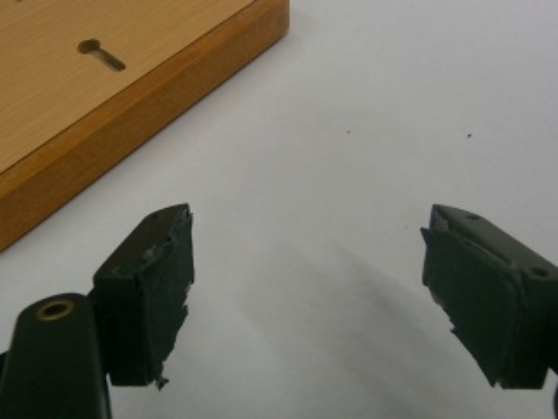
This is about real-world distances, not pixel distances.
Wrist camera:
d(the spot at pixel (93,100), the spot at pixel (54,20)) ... 0.06 m.
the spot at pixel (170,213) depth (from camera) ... 0.09 m.
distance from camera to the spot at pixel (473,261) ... 0.08 m.
